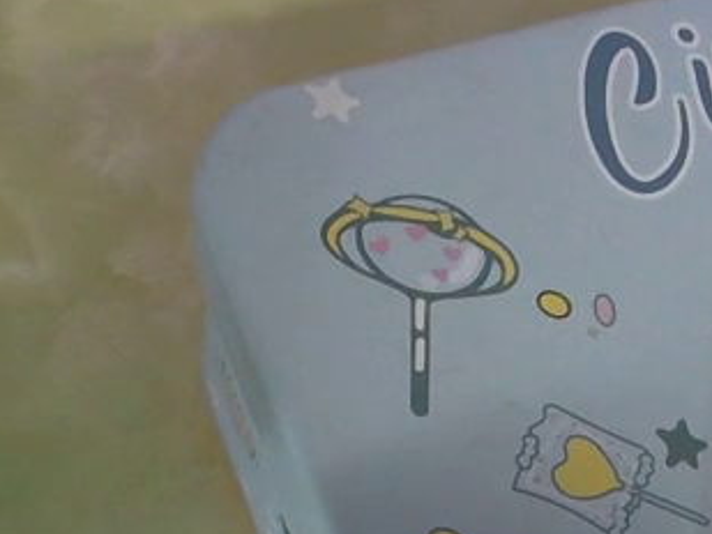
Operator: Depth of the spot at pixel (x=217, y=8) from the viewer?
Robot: 8.1 inches
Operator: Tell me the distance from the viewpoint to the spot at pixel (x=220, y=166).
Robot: 4.0 inches
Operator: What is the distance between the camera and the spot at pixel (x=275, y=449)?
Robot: 4.0 inches
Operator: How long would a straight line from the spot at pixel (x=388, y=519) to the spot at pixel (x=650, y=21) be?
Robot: 2.9 inches
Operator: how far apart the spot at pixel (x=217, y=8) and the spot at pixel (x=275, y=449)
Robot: 5.2 inches
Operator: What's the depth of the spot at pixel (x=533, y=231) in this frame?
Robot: 4.1 inches
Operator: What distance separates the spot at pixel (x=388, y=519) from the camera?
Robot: 3.5 inches
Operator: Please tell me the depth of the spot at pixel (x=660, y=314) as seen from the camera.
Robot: 4.1 inches
